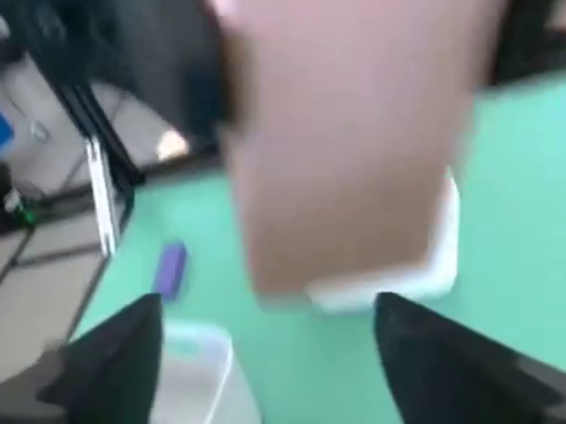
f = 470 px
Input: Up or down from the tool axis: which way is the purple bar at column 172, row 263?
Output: down
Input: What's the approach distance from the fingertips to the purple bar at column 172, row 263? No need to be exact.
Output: roughly 14 inches
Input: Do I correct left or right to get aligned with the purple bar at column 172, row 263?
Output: left
